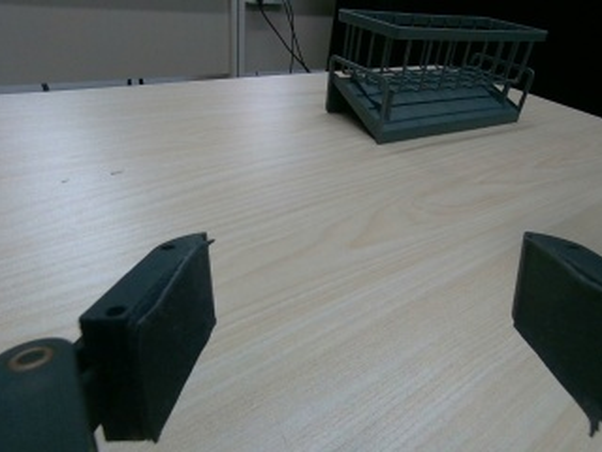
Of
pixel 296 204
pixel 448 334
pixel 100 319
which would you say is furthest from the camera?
pixel 296 204

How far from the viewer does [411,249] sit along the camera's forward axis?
255mm

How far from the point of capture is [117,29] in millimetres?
1423

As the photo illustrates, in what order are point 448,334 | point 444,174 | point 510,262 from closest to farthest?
point 448,334 < point 510,262 < point 444,174

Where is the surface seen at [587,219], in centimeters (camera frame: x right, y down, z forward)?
(22.7, -0.5, 30.5)

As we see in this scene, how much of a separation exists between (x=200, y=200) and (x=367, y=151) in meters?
0.169

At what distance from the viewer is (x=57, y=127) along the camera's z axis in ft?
1.188

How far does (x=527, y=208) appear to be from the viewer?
0.312 meters

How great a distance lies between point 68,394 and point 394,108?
16.13 inches

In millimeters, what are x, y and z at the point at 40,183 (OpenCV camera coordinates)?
(-174, -28, 286)

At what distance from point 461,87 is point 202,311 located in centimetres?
49.4

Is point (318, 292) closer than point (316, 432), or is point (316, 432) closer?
point (316, 432)

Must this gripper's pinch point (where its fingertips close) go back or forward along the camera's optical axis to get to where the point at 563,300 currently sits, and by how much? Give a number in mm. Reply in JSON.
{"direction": "back", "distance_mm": 36}

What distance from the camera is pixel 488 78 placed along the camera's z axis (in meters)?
0.501

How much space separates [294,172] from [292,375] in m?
0.189

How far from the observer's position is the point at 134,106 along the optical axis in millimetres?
421

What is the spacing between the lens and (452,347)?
19.2cm

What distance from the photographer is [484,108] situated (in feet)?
1.531

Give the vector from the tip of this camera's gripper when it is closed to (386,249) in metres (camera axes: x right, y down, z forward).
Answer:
(0.036, 0.007, 0.141)

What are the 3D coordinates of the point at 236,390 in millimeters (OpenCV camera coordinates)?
(-26, 66, 167)

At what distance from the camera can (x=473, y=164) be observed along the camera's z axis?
14.78 inches

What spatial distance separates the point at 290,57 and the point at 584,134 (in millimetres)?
1605

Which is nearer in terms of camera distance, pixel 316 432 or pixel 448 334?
pixel 316 432

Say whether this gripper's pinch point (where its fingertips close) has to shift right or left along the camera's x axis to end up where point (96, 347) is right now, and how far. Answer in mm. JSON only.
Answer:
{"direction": "left", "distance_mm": 49}

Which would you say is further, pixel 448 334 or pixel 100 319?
pixel 448 334

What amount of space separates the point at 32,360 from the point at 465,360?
176 mm

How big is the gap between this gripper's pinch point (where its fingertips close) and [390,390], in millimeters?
87
